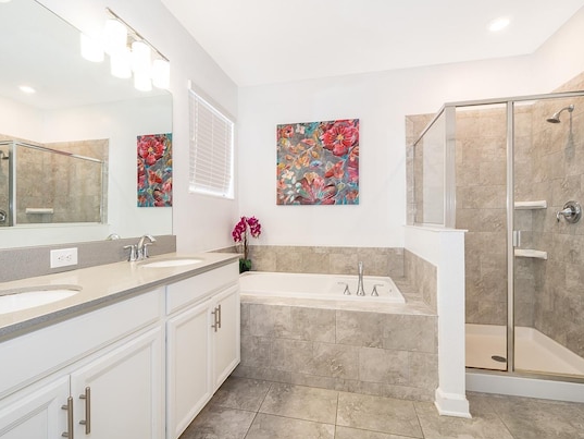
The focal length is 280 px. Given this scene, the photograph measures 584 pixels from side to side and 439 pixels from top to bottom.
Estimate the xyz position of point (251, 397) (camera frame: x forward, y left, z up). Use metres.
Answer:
(1.80, 0.26, -1.13)

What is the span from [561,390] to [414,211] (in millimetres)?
1553

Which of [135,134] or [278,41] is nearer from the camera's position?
[135,134]

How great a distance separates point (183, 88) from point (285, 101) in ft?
3.91

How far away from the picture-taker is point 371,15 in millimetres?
2000

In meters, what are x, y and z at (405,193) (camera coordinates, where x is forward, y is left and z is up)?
(2.75, -1.11, 0.26)

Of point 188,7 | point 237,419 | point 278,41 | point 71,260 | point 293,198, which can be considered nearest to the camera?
point 71,260

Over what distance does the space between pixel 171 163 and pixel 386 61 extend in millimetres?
2146

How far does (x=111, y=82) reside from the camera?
1.56m

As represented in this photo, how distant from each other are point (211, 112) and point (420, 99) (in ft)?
6.60

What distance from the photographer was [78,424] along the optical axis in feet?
2.74

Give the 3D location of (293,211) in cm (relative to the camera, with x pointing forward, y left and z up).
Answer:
(300, -1, 9)

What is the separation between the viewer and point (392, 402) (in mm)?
1773

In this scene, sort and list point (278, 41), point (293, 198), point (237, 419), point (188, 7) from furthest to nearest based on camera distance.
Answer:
point (293, 198)
point (278, 41)
point (188, 7)
point (237, 419)

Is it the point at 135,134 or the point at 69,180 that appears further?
the point at 135,134

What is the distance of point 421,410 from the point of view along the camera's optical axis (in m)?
1.71

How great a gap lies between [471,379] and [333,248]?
1.49 m

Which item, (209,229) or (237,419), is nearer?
(237,419)

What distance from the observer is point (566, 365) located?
80.4 inches

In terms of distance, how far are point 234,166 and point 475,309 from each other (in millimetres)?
2737

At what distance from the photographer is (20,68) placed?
3.73 feet

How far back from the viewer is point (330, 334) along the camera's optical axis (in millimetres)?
1905

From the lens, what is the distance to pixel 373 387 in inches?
72.4
